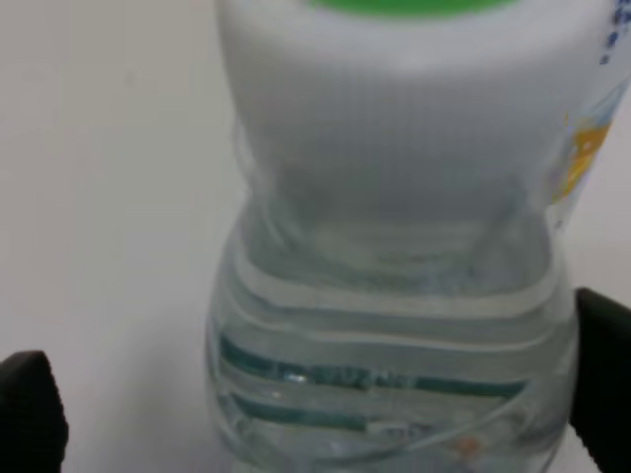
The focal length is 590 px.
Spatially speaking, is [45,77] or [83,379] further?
[45,77]

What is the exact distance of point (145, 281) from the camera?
0.752ft

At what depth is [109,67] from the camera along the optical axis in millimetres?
341

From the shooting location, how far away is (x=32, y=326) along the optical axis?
0.212 meters

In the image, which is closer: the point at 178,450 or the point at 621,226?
the point at 178,450

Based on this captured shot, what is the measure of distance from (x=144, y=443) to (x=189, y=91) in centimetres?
20.4

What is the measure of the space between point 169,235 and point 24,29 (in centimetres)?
21.2

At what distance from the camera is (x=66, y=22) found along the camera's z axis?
377mm

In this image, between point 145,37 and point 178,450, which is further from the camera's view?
point 145,37

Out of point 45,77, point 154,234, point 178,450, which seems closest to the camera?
point 178,450

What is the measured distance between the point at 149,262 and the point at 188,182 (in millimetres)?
51

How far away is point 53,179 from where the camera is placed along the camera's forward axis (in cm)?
26.9

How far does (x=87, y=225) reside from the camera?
250 millimetres

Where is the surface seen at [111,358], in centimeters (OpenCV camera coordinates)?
(-6.8, 4.0, 20.4)

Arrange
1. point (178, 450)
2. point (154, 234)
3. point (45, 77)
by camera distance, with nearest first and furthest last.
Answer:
point (178, 450), point (154, 234), point (45, 77)

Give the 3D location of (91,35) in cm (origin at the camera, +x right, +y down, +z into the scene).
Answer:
(-13.5, -12.4, 36.6)

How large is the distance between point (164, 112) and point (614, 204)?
0.729ft

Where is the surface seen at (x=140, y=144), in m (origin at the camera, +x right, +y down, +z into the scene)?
(-0.083, -0.046, 0.290)

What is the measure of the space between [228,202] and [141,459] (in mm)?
119

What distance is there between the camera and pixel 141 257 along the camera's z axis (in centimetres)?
23.8

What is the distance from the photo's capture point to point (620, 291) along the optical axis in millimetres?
230

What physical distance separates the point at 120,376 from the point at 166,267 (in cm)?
5.0

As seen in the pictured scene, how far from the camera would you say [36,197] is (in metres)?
0.260
